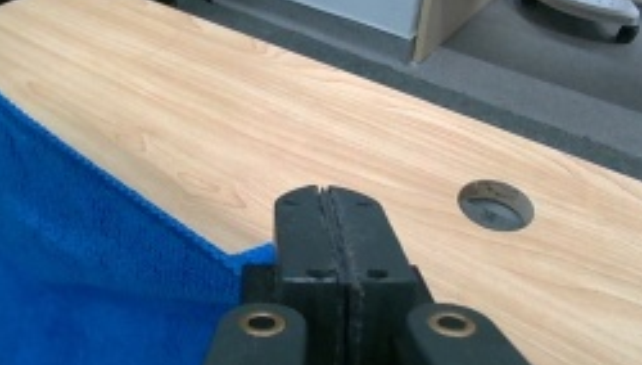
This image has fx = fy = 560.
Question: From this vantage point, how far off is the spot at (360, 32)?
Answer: 1704 mm.

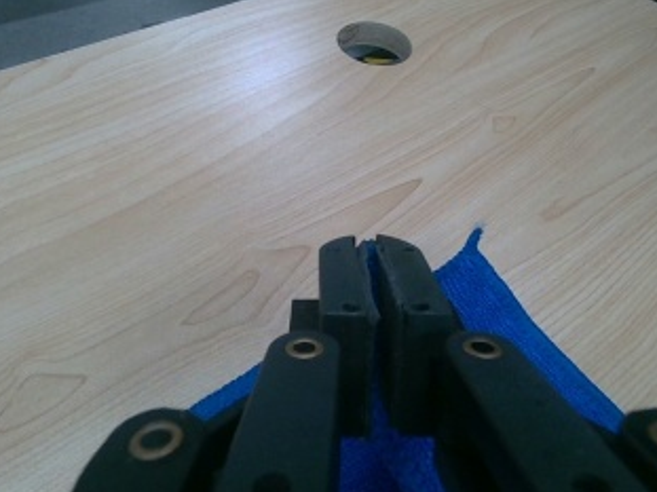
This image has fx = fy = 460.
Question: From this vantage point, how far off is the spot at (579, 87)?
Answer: 297 mm.

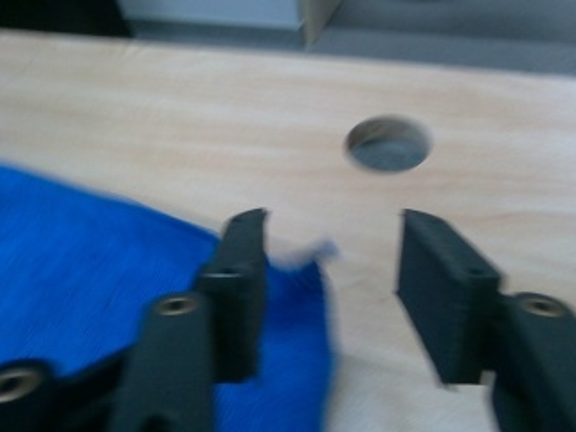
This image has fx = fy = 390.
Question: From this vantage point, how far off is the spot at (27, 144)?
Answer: 287 mm.

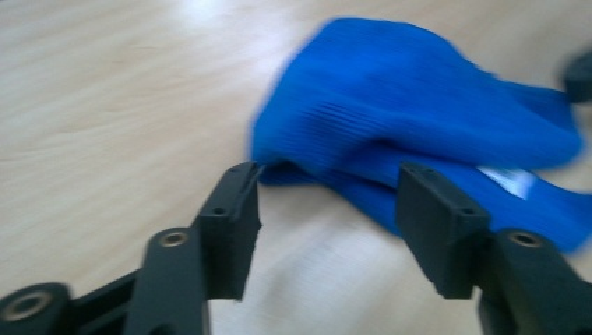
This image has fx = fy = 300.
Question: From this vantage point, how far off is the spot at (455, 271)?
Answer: 72 mm.

